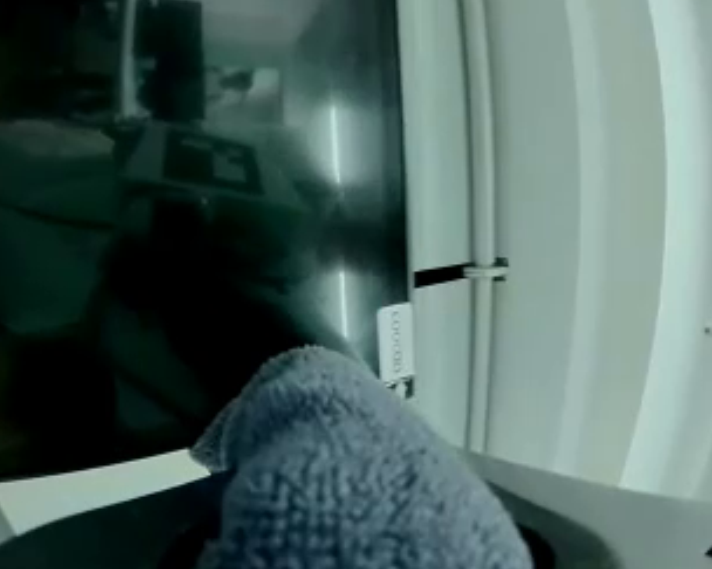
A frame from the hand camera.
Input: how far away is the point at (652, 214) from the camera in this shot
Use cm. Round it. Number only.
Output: 60
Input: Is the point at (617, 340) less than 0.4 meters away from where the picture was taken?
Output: nope
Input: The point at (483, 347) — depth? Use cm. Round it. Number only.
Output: 75
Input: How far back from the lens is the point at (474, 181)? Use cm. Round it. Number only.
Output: 69
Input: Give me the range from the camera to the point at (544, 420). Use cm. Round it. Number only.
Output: 68
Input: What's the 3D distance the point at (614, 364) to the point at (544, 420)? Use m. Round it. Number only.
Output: 0.23
